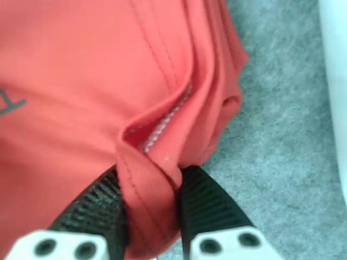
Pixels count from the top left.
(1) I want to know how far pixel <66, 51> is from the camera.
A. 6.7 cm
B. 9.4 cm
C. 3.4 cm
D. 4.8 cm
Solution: B. 9.4 cm
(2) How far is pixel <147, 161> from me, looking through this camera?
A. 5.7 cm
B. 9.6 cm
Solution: B. 9.6 cm
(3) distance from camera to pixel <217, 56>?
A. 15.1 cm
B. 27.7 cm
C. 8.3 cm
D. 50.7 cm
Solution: C. 8.3 cm
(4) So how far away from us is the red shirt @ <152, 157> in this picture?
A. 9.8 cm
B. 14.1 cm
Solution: A. 9.8 cm
